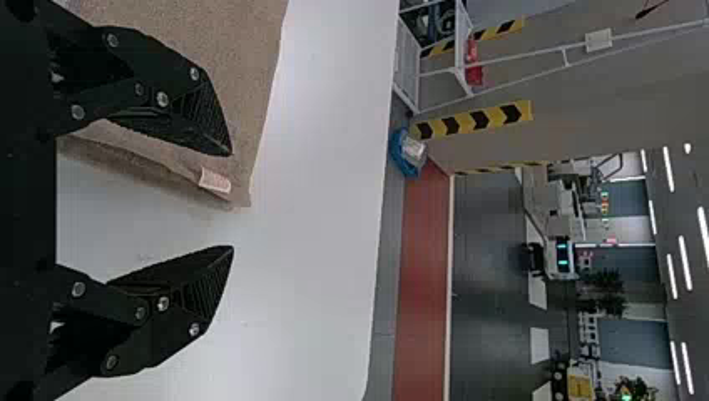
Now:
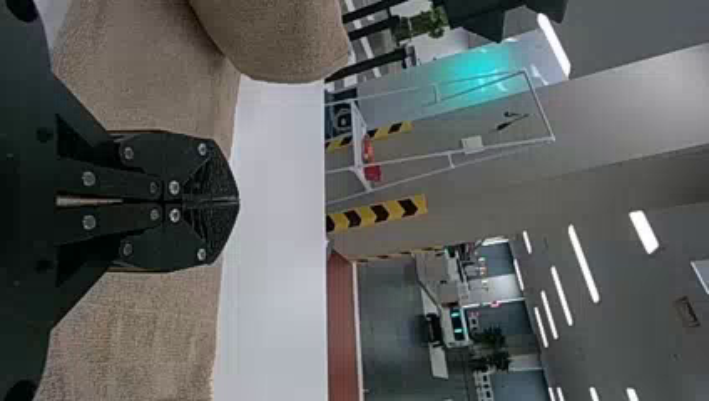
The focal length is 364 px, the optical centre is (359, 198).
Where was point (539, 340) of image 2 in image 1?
[667, 289]
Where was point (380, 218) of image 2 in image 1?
[479, 124]
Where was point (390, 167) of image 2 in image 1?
[494, 69]
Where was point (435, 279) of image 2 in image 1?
[544, 209]
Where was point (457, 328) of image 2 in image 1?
[562, 259]
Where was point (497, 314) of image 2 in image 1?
[617, 258]
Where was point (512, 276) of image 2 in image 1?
[644, 218]
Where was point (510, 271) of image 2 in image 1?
[643, 213]
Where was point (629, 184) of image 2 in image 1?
out of view
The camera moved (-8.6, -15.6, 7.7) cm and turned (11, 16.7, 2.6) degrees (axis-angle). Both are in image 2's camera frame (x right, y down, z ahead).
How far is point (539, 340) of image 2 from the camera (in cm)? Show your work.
Same point in image 1: (667, 289)
Lens distortion: small
With the camera's turn undone = (667, 289) rotated by (-11, -16.7, -2.6) degrees = (534, 334)
Disparity in y = 334 − 340 = -6 px, too small to triangulate
Depth ≈ 1111.5 cm
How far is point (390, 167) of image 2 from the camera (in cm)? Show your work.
Same point in image 1: (494, 69)
Lens distortion: small
With the camera's turn undone = (494, 69) rotated by (-11, -16.7, -2.6) degrees = (375, 146)
Disparity in y = 146 − 167 = -21 px
Pixels from centre = 146 − 198 = -52 px
Depth = (focal length × move down − pixels from centre × move ahead) ÷ disparity = (364 × (-15.6) − (-52) × 7.7) ÷ (-21) = (-5678.4 − (-400.4)) ÷ (-21) = -5278 ÷ (-21) = 251.3 cm
